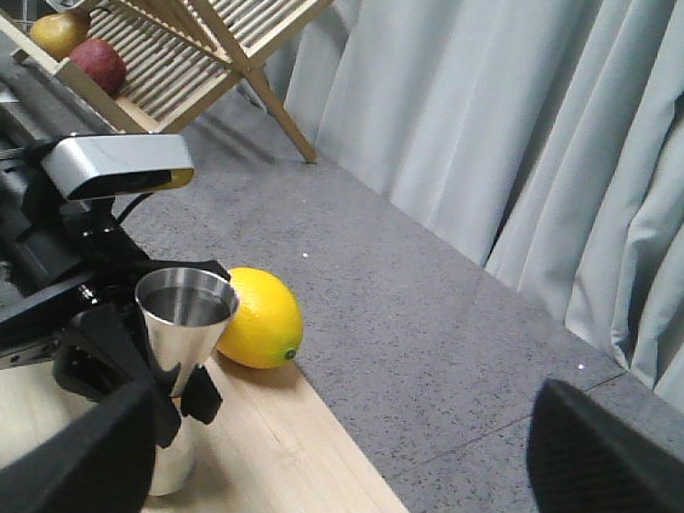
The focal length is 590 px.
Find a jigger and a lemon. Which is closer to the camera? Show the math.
Jigger: pixel (188, 303), depth ≈ 29.7 cm
Lemon: pixel (261, 338), depth ≈ 39.9 cm
Compare the depths: 29.7 < 39.9
Closer to the camera: jigger
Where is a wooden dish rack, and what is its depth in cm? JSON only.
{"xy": [188, 39], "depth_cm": 78.4}
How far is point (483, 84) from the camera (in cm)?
69.8
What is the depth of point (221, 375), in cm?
42.1
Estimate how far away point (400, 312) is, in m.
0.596
